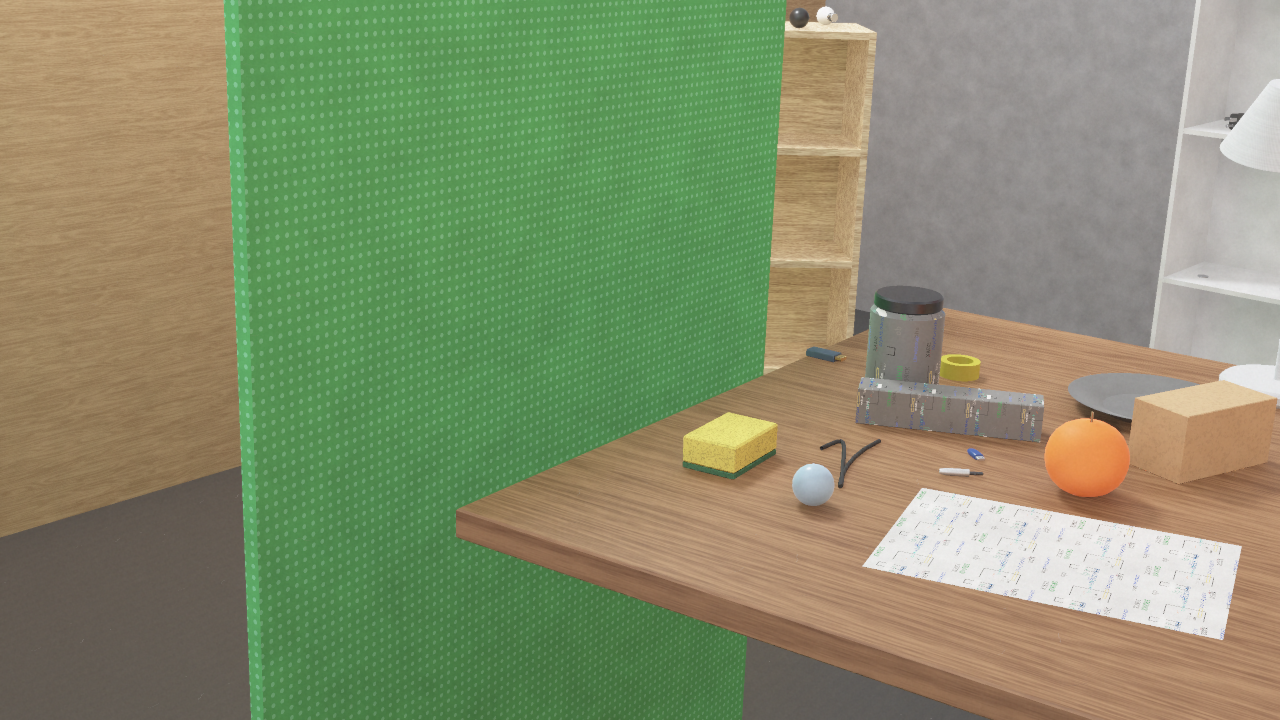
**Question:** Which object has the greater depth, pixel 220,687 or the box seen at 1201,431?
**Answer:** pixel 220,687

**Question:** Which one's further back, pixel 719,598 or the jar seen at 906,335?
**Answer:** the jar seen at 906,335

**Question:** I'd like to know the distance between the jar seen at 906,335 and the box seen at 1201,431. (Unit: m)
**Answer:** around 0.3 meters

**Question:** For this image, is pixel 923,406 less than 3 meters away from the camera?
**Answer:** yes

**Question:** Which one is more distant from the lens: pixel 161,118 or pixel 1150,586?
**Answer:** pixel 161,118

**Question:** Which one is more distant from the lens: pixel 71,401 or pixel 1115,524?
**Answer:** pixel 71,401

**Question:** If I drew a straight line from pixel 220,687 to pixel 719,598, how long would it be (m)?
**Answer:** around 1.8 meters

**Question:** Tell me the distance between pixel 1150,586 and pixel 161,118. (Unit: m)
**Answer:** around 2.8 meters

